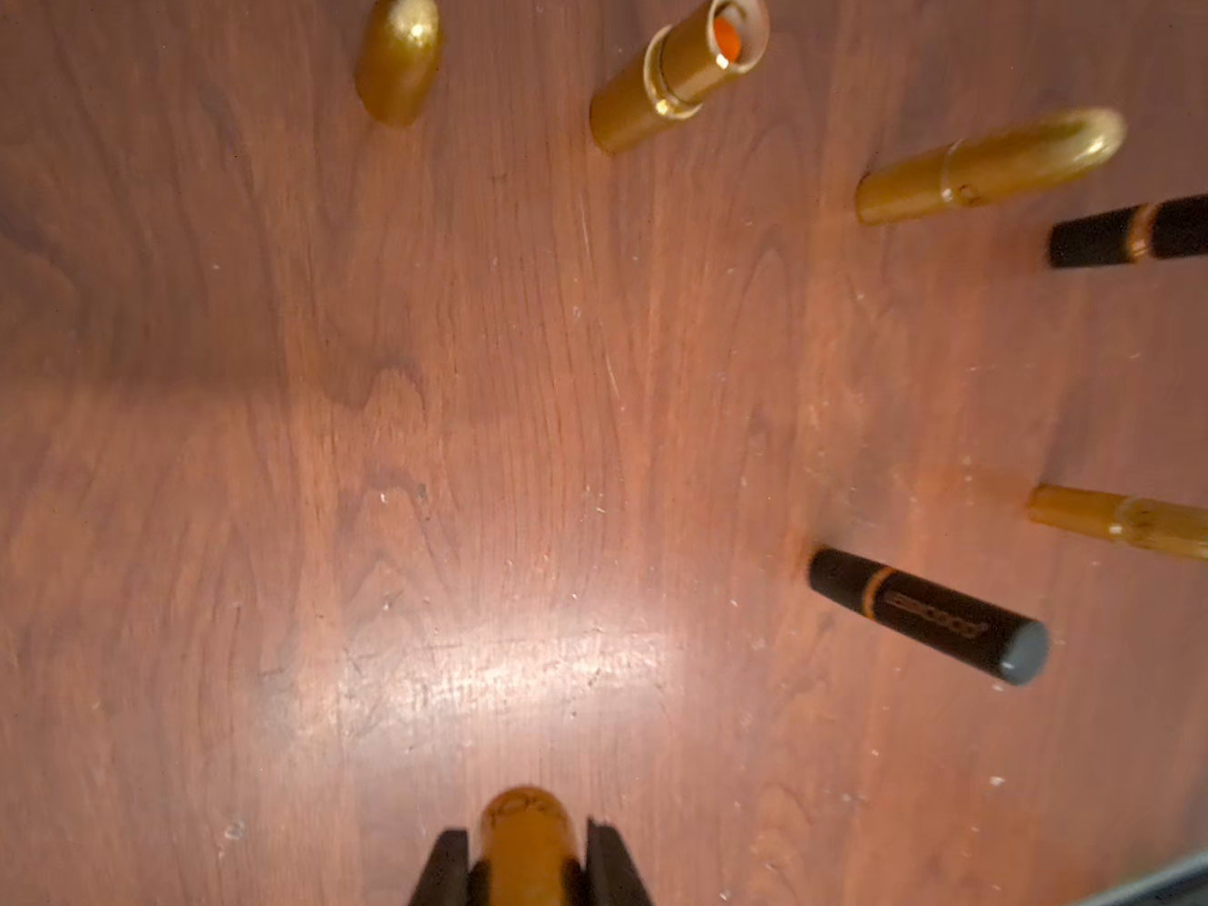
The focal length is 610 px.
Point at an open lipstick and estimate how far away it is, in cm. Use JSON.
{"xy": [677, 69], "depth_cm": 14.8}
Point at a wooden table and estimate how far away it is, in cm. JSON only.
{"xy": [147, 506], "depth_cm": 16.9}
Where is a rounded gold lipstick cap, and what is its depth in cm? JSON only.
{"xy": [528, 882], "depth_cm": 7.5}
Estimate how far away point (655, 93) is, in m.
0.16
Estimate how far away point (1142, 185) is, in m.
0.28
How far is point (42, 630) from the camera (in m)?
0.17
